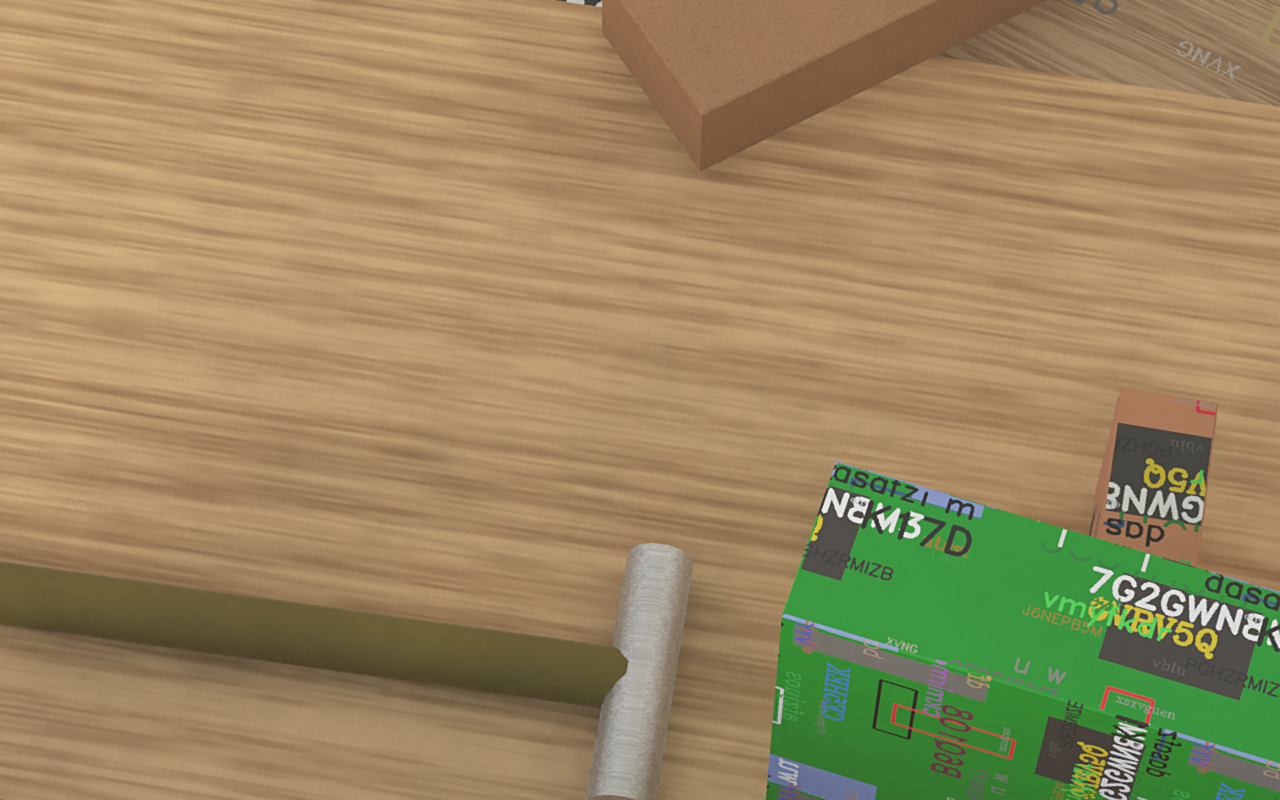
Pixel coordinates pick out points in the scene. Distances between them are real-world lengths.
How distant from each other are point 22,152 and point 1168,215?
1.625 feet

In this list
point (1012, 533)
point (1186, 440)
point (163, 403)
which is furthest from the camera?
point (163, 403)

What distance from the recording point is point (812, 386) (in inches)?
60.06

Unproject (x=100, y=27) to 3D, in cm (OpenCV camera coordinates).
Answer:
(-23.8, -16.5, 161.3)

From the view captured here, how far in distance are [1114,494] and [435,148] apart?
1.171 ft

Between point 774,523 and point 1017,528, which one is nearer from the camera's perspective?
point 1017,528

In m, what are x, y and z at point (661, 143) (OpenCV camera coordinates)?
(0.009, -0.111, 1.584)

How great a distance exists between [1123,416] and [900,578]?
306mm

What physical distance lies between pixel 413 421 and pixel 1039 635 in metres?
0.452

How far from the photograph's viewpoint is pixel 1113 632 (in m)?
1.126

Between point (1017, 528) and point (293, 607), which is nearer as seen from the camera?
point (1017, 528)

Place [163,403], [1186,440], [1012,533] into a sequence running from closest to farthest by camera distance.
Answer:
[1012,533] < [1186,440] < [163,403]

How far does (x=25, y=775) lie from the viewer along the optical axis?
1.438 meters

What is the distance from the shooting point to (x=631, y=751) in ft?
4.643

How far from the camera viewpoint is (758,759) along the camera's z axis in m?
1.443

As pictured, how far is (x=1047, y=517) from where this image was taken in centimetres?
149.6

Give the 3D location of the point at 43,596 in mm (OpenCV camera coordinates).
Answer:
(-237, 78, 1449)

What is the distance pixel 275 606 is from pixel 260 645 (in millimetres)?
17

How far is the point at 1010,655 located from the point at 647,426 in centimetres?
41.4

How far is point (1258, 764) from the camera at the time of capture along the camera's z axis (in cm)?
110.8

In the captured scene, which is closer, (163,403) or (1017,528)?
(1017,528)

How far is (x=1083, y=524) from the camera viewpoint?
1.494 metres

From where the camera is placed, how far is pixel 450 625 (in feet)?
4.748
